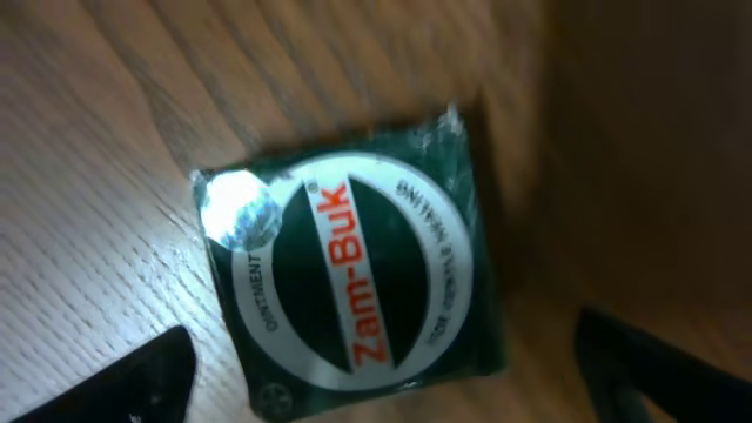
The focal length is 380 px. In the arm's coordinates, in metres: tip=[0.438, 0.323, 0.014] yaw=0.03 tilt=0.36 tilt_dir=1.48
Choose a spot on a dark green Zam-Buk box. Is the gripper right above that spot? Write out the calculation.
Dark green Zam-Buk box: at (351, 282)
Spot straight below the gripper: (371, 349)
Offset right in the image ≈ -0.005 m
Offset up in the image ≈ 0.019 m
Image right, in the arm's axes = (cos(yaw), sin(yaw)) = (cos(0.03), sin(0.03)) = (1.000, 0.030)
Image up, in the arm's axes = (-sin(yaw), cos(yaw)) = (-0.030, 1.000)
Move = offset right · image right + offset up · image up = -0.005 · (1.000, 0.030) + 0.019 · (-0.030, 1.000) = (-0.006, 0.019) m
New position = tip + move = (0.438, 0.323) + (-0.006, 0.019) = (0.432, 0.342) m
Length of the move = √((-0.006)² + 0.019²) = 0.01992 m
Lined up (within 0.02 m)? 0.01992 < 0.02, so yes
